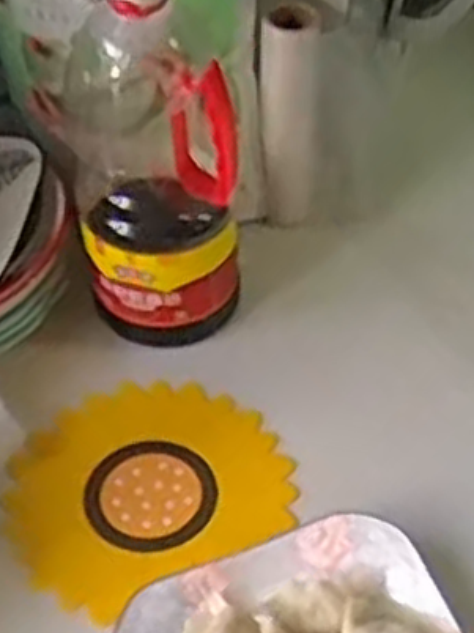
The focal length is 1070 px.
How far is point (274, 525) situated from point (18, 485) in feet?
0.557

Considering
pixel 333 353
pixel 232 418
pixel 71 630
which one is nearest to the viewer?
pixel 71 630

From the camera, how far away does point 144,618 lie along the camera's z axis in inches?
24.14

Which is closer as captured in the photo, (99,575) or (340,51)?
(99,575)

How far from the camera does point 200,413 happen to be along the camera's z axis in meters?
0.737

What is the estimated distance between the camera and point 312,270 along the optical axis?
2.792 feet

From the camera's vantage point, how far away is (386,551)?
0.639 m

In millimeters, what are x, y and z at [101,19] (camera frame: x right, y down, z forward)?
(-80, -176, 677)

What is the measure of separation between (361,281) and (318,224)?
6.0 centimetres

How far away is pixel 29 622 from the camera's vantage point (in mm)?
652

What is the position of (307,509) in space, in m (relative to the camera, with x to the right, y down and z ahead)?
(0.053, 0.145, 0.792)

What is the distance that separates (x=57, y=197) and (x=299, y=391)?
0.223 metres

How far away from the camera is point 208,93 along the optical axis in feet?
2.198

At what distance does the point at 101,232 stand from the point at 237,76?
0.494 feet

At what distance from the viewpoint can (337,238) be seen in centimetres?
86.5

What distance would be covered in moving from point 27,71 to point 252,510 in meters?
0.349

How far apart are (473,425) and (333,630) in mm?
232

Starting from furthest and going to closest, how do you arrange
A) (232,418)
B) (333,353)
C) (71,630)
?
1. (333,353)
2. (232,418)
3. (71,630)

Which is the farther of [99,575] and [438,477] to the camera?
[438,477]

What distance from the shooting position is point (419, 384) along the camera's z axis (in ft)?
2.603

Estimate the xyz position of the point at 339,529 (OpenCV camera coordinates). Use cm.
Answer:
(6.3, 13.1, 64.7)

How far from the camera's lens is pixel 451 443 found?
0.778 metres

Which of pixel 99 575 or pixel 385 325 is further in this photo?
pixel 385 325
